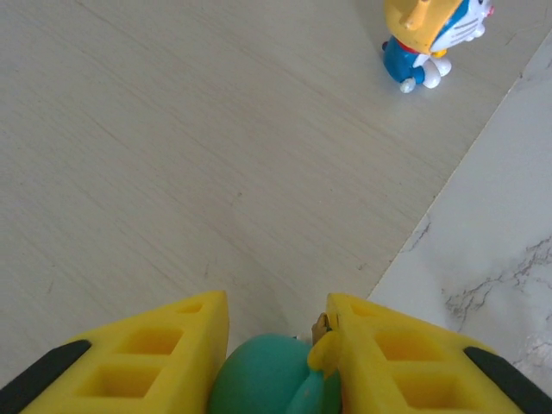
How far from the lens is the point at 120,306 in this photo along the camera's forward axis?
0.108 m

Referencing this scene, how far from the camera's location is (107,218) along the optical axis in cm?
11.5

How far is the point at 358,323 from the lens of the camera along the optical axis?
0.073 meters

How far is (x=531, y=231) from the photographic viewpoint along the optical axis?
0.172 m

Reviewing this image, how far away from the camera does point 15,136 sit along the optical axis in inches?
4.90

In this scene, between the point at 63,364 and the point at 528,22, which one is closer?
the point at 63,364

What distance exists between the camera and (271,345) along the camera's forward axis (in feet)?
0.251

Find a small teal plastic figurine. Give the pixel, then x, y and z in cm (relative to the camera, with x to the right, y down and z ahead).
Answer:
(263, 379), at (-0.2, 3.6, 6.8)

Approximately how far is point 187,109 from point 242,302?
0.072 m

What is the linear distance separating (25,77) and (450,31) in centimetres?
15.1

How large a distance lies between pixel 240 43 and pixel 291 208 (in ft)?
0.225

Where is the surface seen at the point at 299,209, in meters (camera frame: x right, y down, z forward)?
(0.008, 0.001, 0.114)

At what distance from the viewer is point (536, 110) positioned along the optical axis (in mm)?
189

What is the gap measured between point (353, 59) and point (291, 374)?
11.0cm

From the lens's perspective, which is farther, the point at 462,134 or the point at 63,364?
the point at 462,134

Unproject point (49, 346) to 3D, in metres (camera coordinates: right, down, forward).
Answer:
(-0.071, 0.045, 0.106)

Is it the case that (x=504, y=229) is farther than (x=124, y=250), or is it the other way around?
(x=504, y=229)

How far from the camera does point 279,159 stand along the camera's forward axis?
0.118 metres
